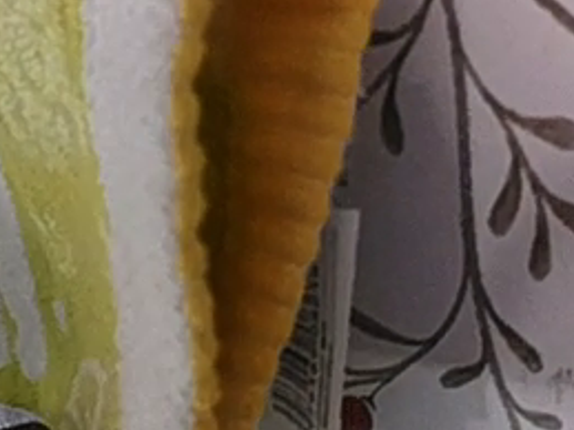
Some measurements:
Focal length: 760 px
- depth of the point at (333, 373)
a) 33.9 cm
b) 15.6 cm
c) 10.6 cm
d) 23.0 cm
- c
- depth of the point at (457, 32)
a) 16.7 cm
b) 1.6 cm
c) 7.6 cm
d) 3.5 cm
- c
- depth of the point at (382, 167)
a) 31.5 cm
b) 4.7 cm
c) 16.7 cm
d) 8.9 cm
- d
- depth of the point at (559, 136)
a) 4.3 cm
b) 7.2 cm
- b
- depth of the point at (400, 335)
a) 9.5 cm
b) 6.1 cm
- a
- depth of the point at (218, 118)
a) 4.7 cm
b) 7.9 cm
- b
